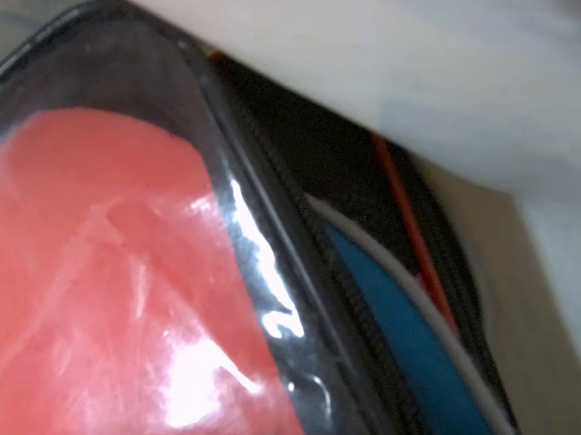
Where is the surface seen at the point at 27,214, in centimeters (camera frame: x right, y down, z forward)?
(-7.2, -0.1, 10.8)

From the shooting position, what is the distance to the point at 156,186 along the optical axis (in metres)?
0.098

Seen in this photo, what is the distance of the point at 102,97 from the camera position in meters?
0.102

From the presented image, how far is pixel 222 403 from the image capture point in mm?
89

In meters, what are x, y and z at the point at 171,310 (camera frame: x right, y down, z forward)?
(-0.028, 0.020, 0.094)

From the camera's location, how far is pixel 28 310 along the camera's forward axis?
0.348 ft

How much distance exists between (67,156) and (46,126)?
1.1 cm

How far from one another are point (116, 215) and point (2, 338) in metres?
0.050

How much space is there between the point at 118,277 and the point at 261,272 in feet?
0.119

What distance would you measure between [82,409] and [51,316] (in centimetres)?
2.4

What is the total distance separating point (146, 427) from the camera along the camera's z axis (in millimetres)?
93

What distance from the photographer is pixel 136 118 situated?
0.099m

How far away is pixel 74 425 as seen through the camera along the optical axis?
98 millimetres

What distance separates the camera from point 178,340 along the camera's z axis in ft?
0.305

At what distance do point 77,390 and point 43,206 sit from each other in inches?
1.81

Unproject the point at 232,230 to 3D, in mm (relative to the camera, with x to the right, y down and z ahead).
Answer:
(-13, 3, 93)

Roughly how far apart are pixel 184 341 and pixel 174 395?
1.2cm

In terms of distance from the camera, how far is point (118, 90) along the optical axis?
3.98 inches
